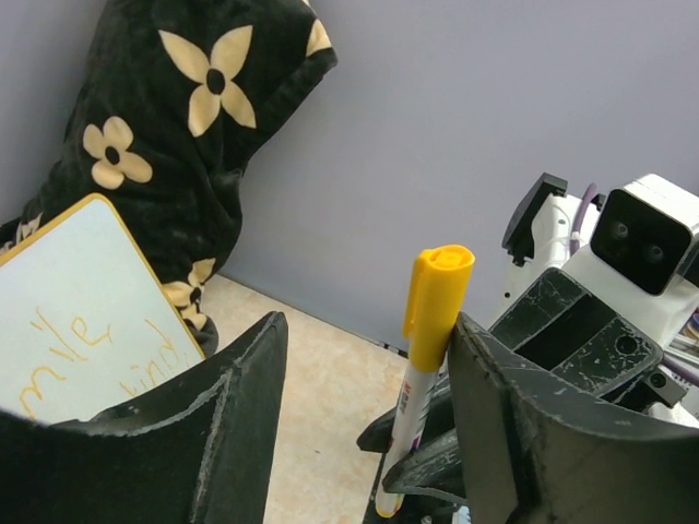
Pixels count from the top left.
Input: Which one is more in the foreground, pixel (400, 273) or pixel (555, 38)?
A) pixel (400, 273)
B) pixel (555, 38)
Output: B) pixel (555, 38)
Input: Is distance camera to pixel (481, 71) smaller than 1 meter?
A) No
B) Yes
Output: B) Yes
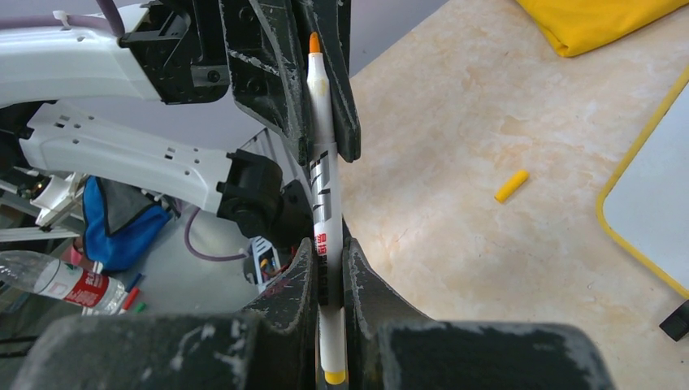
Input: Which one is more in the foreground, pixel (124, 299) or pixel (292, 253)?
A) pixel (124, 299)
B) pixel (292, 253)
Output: B) pixel (292, 253)
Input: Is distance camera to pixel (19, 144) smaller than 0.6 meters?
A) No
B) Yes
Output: B) Yes
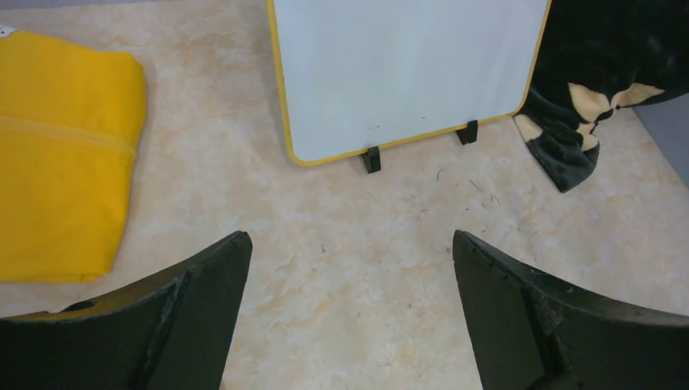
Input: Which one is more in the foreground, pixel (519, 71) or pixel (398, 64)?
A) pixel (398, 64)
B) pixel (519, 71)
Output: A) pixel (398, 64)
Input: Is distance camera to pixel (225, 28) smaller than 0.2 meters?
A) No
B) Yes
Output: A) No
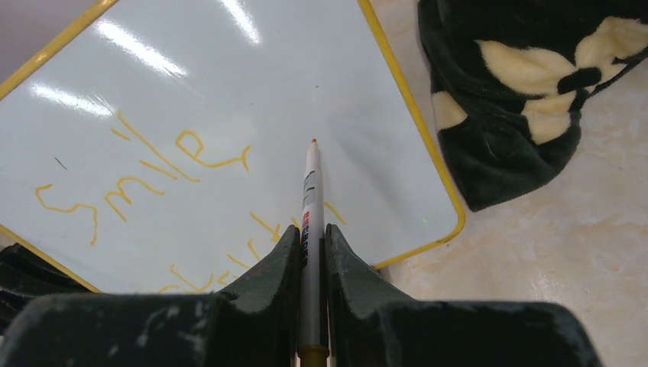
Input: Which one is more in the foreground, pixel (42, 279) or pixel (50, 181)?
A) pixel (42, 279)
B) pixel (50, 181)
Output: B) pixel (50, 181)
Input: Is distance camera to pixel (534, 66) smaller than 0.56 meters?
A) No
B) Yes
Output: B) Yes
